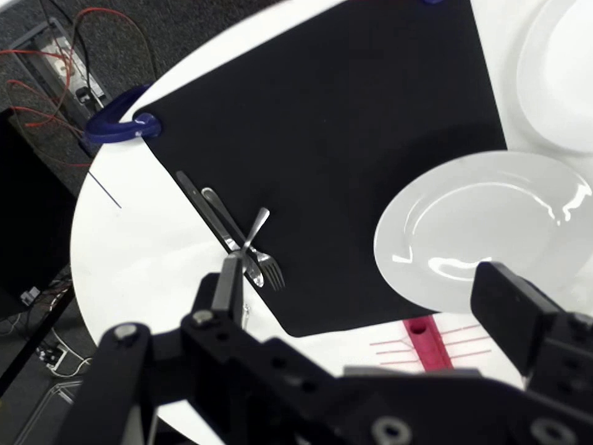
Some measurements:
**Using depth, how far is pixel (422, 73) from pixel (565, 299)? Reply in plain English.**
approx 0.372m

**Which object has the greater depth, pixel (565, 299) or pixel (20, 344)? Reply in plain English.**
Pixel (20, 344), I'd say.

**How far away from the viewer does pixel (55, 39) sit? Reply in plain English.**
Around 1.249m.

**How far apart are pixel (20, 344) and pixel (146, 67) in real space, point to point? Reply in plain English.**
Somewhere around 1.793m.

